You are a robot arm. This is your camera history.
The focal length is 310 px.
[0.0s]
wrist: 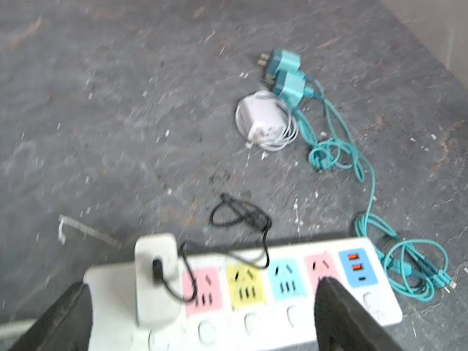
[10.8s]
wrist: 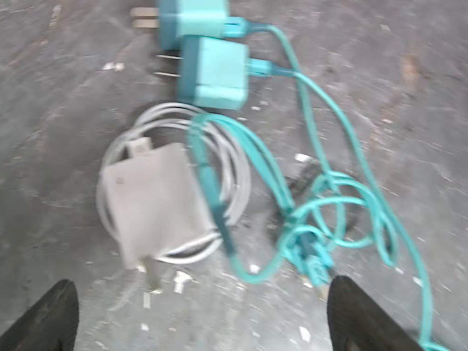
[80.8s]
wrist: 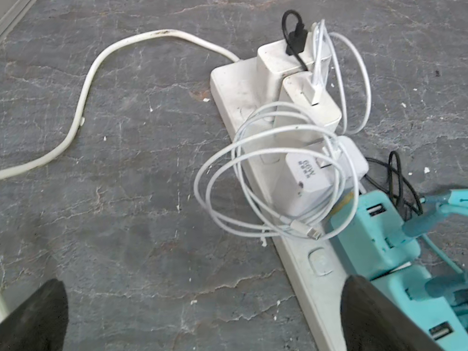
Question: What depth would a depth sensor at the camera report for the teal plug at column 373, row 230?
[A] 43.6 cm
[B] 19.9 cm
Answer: [B] 19.9 cm

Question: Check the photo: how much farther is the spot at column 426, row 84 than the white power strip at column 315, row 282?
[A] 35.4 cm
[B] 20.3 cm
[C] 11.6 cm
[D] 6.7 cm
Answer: [C] 11.6 cm

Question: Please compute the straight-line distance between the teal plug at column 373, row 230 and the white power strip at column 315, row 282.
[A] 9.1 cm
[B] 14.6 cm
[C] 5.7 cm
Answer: [C] 5.7 cm

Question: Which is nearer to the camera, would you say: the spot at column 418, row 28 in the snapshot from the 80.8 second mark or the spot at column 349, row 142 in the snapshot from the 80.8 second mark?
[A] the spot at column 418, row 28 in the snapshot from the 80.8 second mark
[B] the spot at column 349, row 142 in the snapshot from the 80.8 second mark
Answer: [B] the spot at column 349, row 142 in the snapshot from the 80.8 second mark

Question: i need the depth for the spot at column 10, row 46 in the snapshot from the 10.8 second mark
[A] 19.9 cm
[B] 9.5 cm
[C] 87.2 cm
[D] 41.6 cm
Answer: [A] 19.9 cm

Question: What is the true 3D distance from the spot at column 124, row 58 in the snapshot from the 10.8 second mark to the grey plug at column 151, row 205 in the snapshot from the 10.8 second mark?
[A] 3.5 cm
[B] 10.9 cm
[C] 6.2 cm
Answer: [B] 10.9 cm

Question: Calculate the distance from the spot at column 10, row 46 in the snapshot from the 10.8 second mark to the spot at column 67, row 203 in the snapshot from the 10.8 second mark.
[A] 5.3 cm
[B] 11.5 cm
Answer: [B] 11.5 cm

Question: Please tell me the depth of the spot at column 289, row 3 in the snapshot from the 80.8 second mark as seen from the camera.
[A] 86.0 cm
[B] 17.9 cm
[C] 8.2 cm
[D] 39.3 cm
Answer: [D] 39.3 cm

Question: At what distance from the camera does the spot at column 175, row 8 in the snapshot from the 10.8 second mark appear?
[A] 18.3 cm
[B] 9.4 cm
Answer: [A] 18.3 cm

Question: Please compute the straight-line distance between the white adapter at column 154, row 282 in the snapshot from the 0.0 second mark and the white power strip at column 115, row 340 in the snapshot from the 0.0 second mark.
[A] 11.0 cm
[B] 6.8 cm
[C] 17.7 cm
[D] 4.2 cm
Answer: [B] 6.8 cm

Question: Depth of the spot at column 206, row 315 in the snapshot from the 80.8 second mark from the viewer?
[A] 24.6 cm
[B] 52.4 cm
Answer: [A] 24.6 cm

